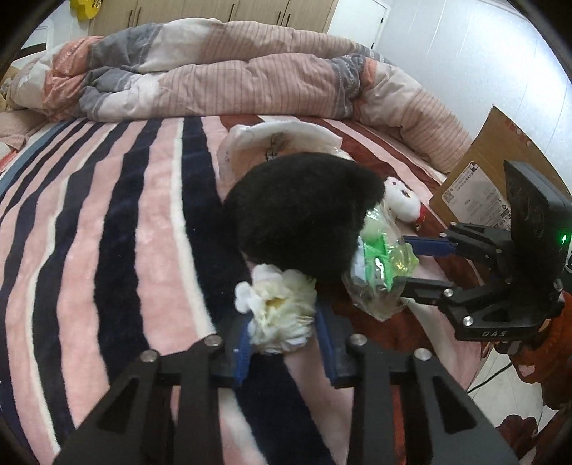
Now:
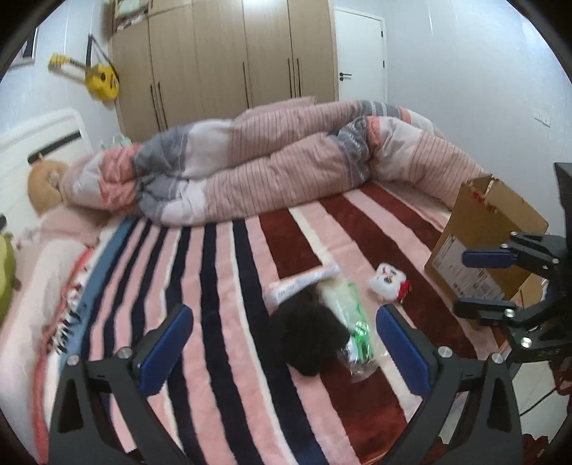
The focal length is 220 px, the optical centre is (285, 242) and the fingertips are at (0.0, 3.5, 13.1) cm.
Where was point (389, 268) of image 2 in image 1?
[400, 184]
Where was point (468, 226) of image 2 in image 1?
[495, 154]
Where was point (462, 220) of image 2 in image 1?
[489, 147]
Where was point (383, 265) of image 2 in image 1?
[391, 179]
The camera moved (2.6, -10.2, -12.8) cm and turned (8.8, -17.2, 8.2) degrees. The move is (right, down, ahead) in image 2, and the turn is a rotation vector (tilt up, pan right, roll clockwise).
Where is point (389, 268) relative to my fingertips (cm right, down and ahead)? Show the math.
Same point in image 1: (400, 184)
Lens distortion: noticeable, but triangulation still works here
With the camera's turn undone = (400, 184) rotated by (-8.8, 17.2, -8.2) degrees = (486, 186)
Disparity in x = 486 − 389 = 97 px
Pixels from centre = 486 − 285 = 201 px
Depth = (focal length × move right − pixels from centre × move ahead) / disparity = (220 × 2.6 − 201 × (-12.8)) / 97 = (572 − (-2572.8)) / 97 = 3144.8 / 97 = 32.4 cm
Right of the camera ≈ 16.7 cm
Down from the camera ≈ 4.3 cm
From the fingertips = (right, down, depth) − fingertips = (16.7, 4.3, 32.4) − (0.0, 3.5, 13.1) = (16.7, 0.8, 19.3) cm
Is that point where the fingertips would close? no
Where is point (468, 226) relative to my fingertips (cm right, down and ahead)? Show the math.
Same point in image 1: (495, 154)
Lens distortion: too large to triangulate
Estimated depth ≈ 21.6 cm
Right of the camera ≈ 24.4 cm
Down from the camera ≈ -2.0 cm
From the fingertips = (right, down, depth) − fingertips = (24.4, -2.0, 21.6) − (0.0, 3.5, 13.1) = (24.4, -5.5, 8.5) cm
Is that point where the fingertips would close? no
